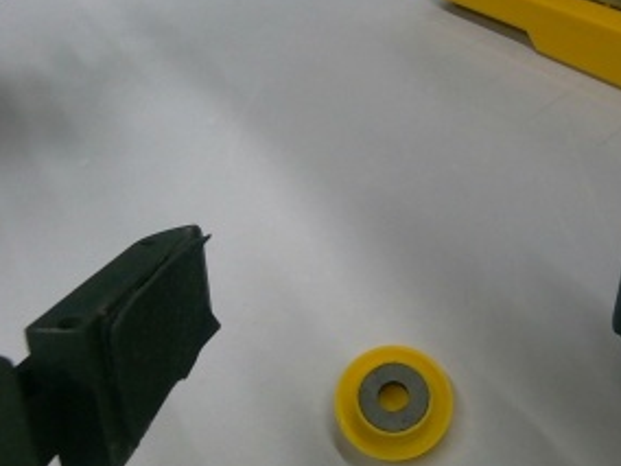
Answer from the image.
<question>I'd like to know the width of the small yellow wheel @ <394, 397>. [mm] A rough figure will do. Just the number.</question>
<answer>29</answer>
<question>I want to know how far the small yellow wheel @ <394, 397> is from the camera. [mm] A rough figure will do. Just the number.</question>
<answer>122</answer>
